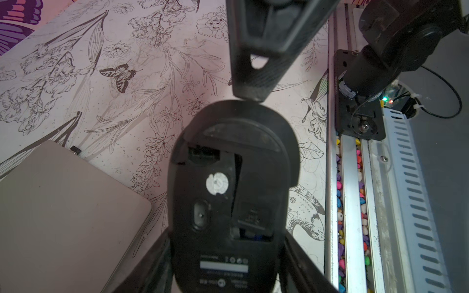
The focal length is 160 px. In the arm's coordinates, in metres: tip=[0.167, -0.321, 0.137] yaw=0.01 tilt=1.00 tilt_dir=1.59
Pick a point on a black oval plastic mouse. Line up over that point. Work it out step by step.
Black oval plastic mouse: pixel (231, 193)
Going straight down, the gripper lands at: (227, 236)
Offset right in the image ~ 0.003 m
Offset up in the image ~ 0.015 m
Image right, in the arm's axes = (cos(yaw), sin(yaw)) = (cos(0.01), sin(0.01)) = (1.000, 0.010)
Image up, in the arm's axes = (-sin(yaw), cos(yaw)) = (-0.010, 1.000)
Move = offset right * image right + offset up * image up = 0.003 * (1.000, 0.010) + 0.015 * (-0.010, 1.000) = (0.003, 0.015) m
Target = tip + move = (0.167, -0.321) + (0.003, 0.015) = (0.170, -0.306) m
Length of the move = sqrt(0.003**2 + 0.015**2) = 0.015 m
Already lined up (within 0.02 m)? 0.015 < 0.02, so yes
